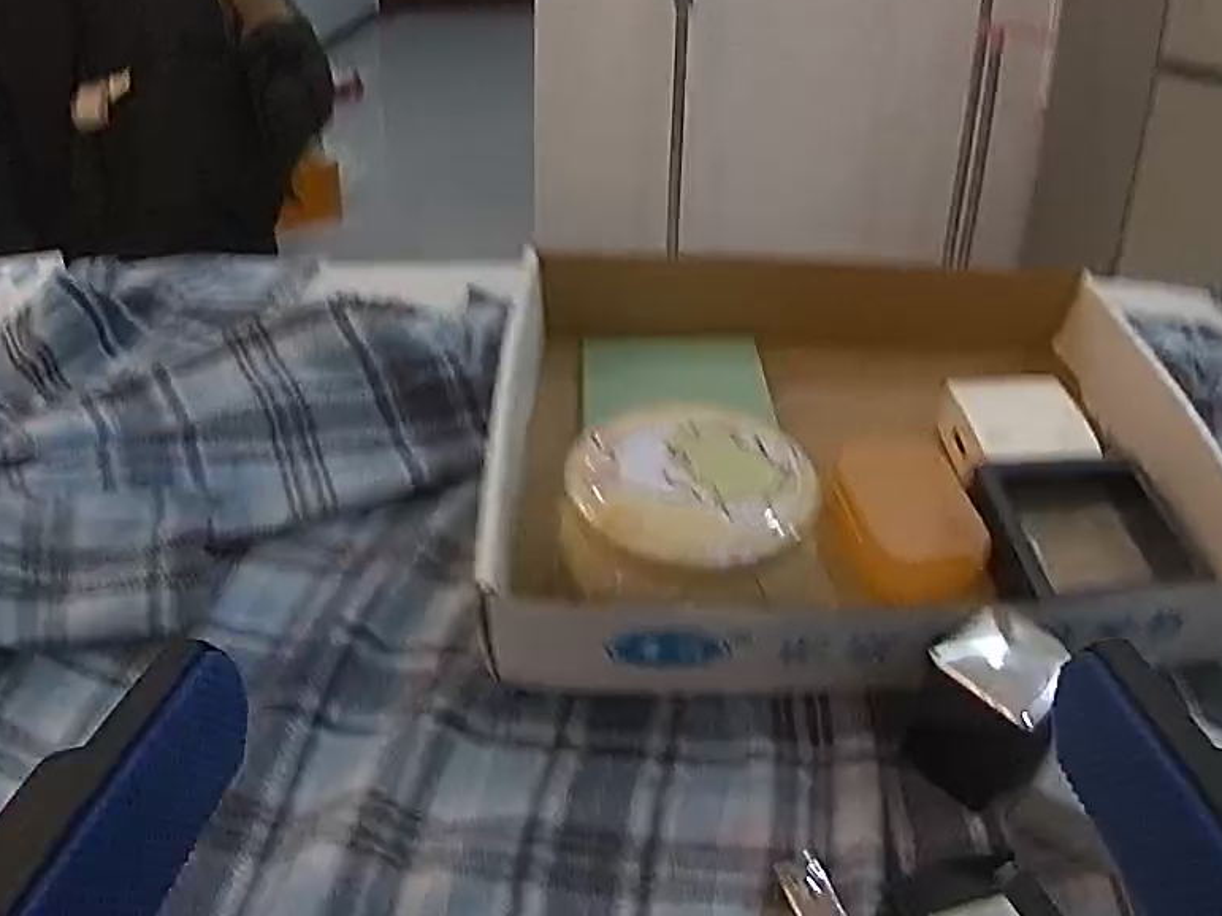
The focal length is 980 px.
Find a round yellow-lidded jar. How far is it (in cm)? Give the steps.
Pixel: (690, 495)
Opposite edges: (563, 503), (820, 503)
Apparent size = 820 - 563 = 257 px
Physical size ~ 6.8 cm
Distance from the camera = focal length * physical size / apparent size = 980 * 6.8 / 257 = 25.9 cm
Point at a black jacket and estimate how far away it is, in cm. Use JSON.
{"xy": [100, 87], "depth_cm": 120.5}
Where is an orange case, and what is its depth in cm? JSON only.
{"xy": [904, 519], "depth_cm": 29.2}
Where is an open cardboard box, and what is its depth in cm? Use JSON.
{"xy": [782, 645], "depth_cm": 24.2}
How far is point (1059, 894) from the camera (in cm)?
20.1
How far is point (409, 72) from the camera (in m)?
3.402
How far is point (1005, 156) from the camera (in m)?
1.694
